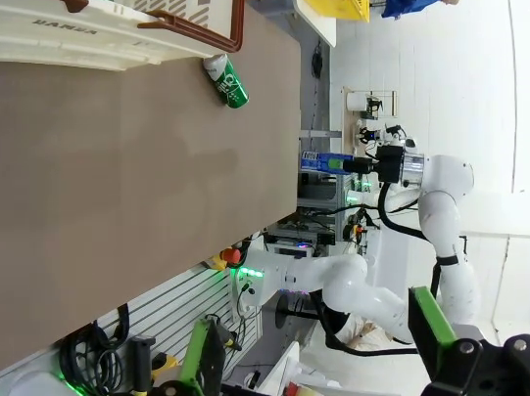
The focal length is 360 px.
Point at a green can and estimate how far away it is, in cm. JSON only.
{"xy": [225, 80], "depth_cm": 67.4}
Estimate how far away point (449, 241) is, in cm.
77.0
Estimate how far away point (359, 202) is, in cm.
295.8
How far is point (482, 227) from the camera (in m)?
3.888
